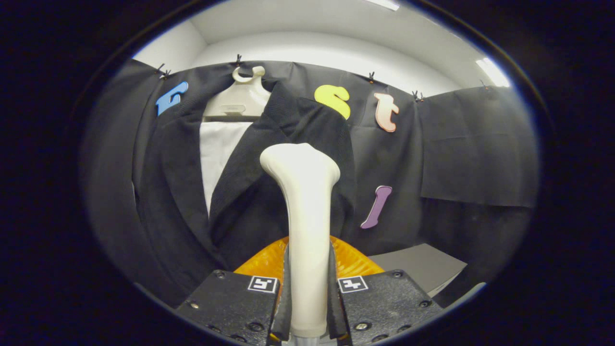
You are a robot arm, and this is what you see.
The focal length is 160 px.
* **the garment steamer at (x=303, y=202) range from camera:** 11.8 centimetres
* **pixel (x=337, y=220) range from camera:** 21.6 centimetres
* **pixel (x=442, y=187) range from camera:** 65.3 centimetres
